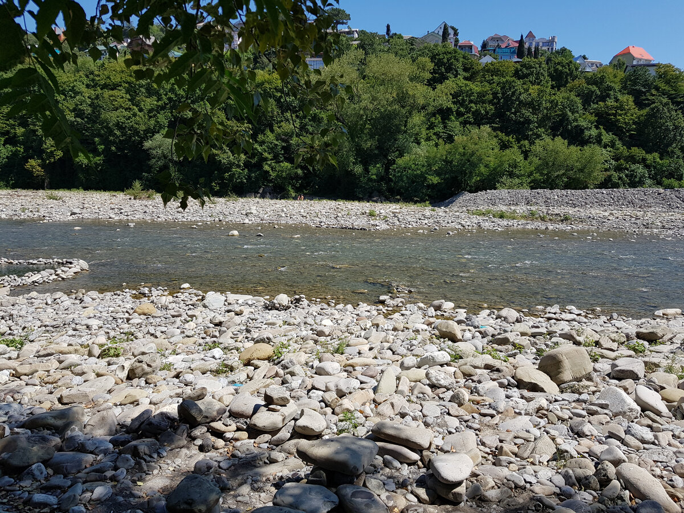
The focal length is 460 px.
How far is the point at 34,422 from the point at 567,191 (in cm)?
2929

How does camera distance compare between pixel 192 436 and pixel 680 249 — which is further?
pixel 680 249

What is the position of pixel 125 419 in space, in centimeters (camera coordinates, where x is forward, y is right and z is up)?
(346, -164, -123)

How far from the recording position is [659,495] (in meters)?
2.47

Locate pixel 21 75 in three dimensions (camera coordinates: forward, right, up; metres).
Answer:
(1.12, -0.79, 0.44)

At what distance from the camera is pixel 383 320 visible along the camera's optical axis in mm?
6645

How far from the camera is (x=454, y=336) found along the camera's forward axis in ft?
18.9

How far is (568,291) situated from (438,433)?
7216mm

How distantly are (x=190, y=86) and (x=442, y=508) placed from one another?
96.8 inches

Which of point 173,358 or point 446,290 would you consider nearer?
point 173,358

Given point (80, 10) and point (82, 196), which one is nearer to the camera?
point (80, 10)

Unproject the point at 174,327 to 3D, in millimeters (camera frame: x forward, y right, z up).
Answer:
(6555, -2396, -1016)

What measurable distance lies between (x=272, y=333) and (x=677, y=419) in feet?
14.2

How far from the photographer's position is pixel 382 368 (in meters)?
4.52

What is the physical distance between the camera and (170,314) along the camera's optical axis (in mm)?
7234

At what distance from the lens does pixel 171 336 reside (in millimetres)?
6156

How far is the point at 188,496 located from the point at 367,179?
109 ft

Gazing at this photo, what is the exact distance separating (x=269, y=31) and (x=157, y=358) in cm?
393

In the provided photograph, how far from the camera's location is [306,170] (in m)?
35.6

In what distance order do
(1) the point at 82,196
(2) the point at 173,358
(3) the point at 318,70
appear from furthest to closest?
(1) the point at 82,196 > (2) the point at 173,358 > (3) the point at 318,70

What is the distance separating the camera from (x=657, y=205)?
24.4 m

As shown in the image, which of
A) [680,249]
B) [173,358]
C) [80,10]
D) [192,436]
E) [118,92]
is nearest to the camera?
[80,10]

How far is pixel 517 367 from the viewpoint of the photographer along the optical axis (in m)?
4.58
